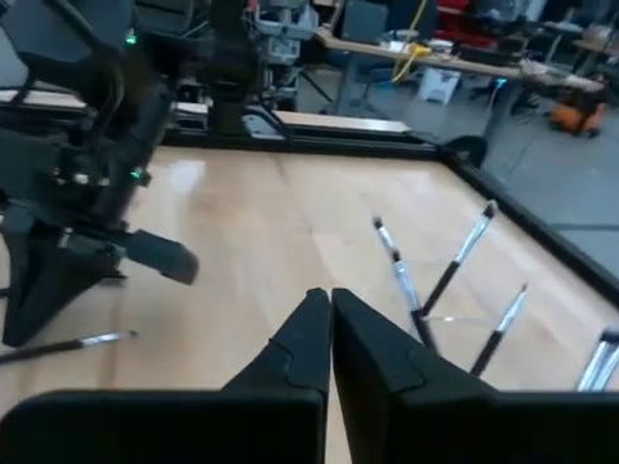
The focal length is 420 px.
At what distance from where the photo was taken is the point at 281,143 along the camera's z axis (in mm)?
612

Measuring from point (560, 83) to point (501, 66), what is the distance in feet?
1.161

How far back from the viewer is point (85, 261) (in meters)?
0.263

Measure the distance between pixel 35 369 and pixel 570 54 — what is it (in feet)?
19.239

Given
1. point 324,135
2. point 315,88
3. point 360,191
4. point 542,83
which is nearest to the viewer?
point 360,191

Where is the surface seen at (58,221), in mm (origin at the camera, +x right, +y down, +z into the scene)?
(-162, -7, 259)

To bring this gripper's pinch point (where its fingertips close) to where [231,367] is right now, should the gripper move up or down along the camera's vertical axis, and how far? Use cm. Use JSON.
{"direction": "down", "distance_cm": 7.7}

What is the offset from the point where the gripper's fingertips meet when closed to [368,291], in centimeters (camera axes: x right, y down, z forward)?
(5.0, 3.7, 28.4)

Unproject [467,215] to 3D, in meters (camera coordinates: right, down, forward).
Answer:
(0.209, -0.021, 0.570)

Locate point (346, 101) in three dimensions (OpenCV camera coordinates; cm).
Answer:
(22.6, -82.3, 265.5)

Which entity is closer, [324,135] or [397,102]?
[324,135]

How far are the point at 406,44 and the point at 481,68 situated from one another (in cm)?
47.6

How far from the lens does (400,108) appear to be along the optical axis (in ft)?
12.586

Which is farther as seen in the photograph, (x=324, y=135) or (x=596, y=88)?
(x=596, y=88)

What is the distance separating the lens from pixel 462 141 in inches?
28.17

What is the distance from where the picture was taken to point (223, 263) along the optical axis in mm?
382

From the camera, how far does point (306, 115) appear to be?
76.5cm

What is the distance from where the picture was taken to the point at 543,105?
4351mm

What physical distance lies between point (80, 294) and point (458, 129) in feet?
12.394

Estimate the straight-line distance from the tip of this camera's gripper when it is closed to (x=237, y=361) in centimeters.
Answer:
20.9

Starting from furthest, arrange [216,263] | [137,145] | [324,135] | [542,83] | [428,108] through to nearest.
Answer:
[428,108] → [542,83] → [324,135] → [216,263] → [137,145]

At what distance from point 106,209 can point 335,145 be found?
0.430 meters

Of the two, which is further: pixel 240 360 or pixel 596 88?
pixel 596 88

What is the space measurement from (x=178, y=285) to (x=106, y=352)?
3.26 inches

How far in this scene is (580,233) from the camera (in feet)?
8.444

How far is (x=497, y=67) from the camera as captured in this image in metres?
2.438

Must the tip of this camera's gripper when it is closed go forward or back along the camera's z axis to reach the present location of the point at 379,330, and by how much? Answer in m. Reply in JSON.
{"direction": "back", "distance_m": 0.030}
